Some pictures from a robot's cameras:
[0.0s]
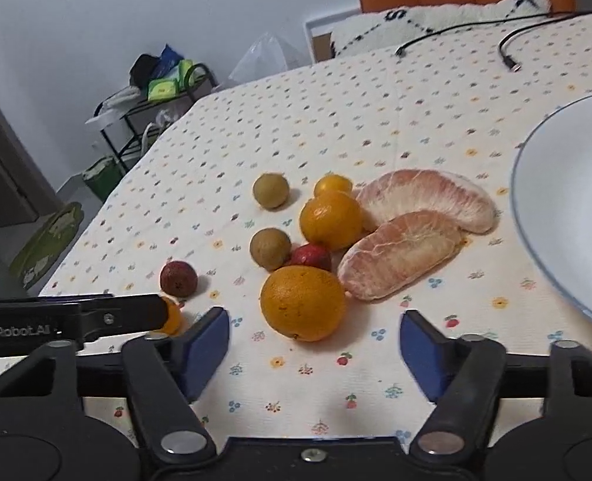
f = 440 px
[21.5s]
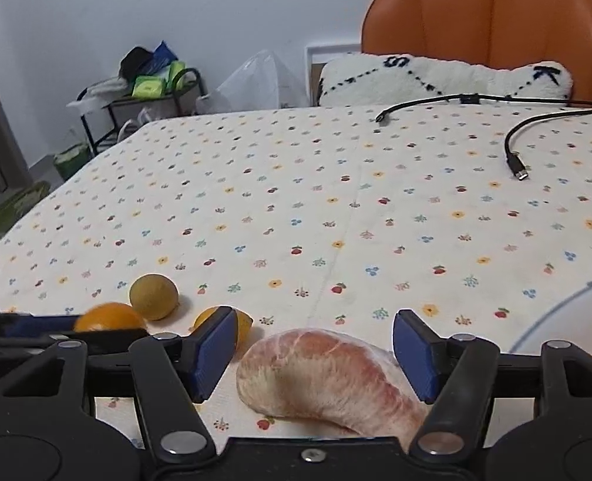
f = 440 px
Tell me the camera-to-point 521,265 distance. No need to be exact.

22 cm.

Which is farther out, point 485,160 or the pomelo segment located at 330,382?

Point 485,160.

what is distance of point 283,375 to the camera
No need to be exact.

18 cm.

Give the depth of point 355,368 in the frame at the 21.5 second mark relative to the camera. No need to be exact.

17 cm.

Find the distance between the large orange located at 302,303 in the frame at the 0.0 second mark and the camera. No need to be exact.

21 cm.

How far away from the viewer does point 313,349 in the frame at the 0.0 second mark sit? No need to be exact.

23 cm.

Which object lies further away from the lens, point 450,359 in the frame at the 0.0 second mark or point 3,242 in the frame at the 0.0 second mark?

Point 3,242 in the frame at the 0.0 second mark.

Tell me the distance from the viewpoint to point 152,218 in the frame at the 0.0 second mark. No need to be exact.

40 cm.

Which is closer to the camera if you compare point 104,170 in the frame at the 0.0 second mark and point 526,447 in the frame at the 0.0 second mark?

Point 526,447 in the frame at the 0.0 second mark.

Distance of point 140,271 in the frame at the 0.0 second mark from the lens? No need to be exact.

34 cm.

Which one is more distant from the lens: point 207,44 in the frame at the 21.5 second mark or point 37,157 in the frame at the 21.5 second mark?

Point 37,157 in the frame at the 21.5 second mark.

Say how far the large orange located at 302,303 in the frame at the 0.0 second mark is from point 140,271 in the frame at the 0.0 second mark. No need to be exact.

19 cm.

